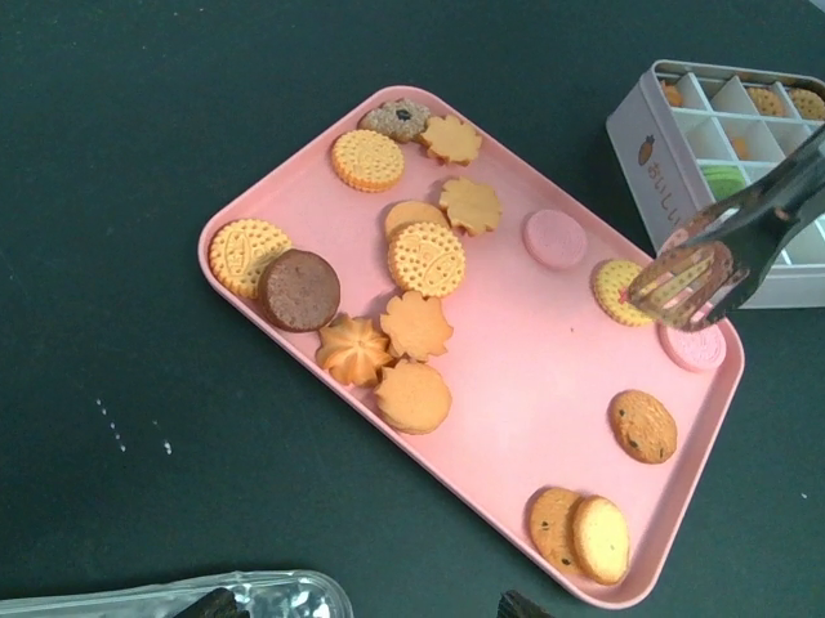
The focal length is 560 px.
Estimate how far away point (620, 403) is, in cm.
33.2
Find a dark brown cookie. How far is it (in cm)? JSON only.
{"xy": [300, 283], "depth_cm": 29.5}
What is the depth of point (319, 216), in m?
0.345
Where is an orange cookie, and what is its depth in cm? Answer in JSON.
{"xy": [414, 325], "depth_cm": 31.2}
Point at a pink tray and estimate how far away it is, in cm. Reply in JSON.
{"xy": [539, 361], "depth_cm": 33.6}
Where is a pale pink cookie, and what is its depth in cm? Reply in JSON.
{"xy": [554, 238], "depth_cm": 37.3}
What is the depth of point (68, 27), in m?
0.371
